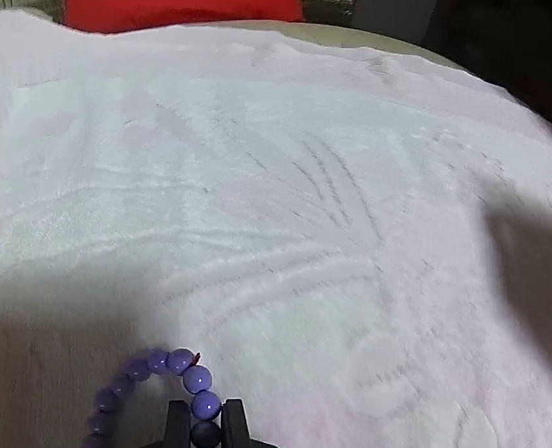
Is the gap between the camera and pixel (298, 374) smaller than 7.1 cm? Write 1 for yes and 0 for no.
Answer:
0
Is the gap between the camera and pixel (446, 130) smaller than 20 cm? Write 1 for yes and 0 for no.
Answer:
0
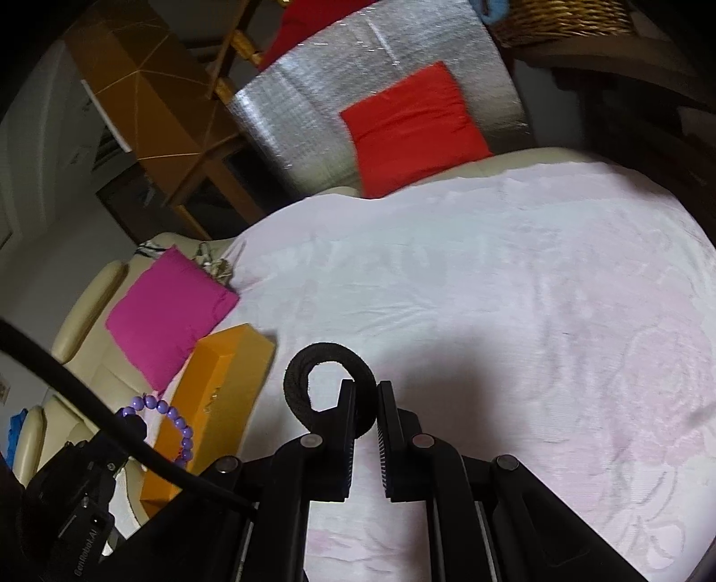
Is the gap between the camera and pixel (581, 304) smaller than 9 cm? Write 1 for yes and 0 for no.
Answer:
0
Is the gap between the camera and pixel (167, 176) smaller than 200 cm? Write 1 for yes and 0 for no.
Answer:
1
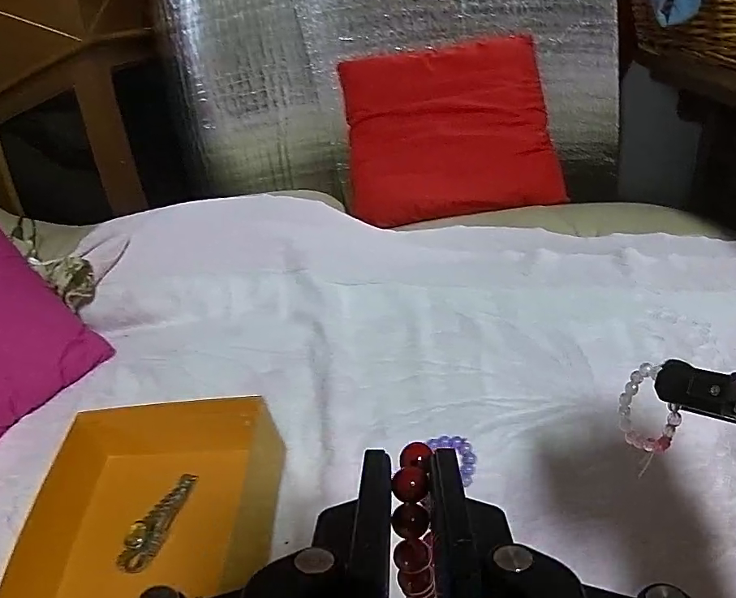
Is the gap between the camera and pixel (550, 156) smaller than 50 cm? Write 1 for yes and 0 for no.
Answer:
0
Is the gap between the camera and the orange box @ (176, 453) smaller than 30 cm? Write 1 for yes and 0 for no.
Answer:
0
